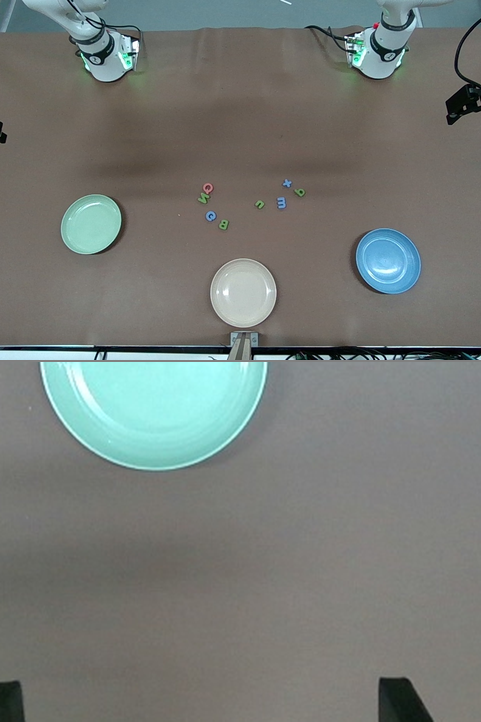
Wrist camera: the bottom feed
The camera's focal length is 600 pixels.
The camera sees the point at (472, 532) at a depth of 22.3 inches.
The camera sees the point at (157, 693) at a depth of 24.2 inches.
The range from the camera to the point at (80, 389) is 20.8 inches.
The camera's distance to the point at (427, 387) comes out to 21.0 inches.
